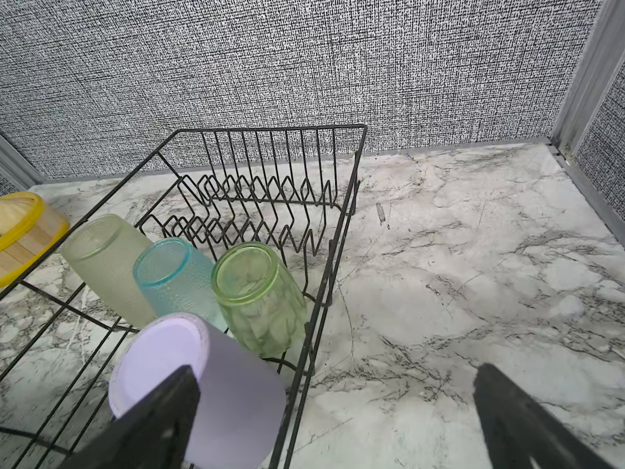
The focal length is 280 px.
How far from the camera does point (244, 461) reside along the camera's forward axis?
0.773ft

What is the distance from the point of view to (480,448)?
23.5 centimetres

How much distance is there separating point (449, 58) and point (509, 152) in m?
0.183

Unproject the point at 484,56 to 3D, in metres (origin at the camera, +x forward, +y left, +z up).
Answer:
(0.428, -0.285, 0.275)

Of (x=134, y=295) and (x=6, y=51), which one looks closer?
(x=134, y=295)

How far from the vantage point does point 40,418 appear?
1.123 feet

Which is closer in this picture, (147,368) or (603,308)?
(147,368)

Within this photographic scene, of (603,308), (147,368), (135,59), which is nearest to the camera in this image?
(147,368)

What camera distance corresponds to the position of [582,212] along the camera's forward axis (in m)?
0.353

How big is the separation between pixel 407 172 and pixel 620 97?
12.67 inches

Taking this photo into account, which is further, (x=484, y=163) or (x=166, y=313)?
(x=484, y=163)

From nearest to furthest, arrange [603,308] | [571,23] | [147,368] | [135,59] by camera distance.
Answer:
[147,368], [603,308], [571,23], [135,59]

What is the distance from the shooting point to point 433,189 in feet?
1.440

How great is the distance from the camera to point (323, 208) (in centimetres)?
46.0

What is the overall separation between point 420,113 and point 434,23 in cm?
13.5

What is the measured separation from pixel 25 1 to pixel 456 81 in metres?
0.740

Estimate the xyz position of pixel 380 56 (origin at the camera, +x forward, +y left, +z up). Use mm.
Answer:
(458, -116, 285)

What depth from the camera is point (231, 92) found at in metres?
0.546

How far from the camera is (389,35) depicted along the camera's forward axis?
0.435m

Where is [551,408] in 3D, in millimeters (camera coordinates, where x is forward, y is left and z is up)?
(240, -214, -145)

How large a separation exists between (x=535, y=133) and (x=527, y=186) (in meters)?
0.172

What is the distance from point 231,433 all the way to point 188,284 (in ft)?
0.423

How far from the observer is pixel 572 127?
45.2cm
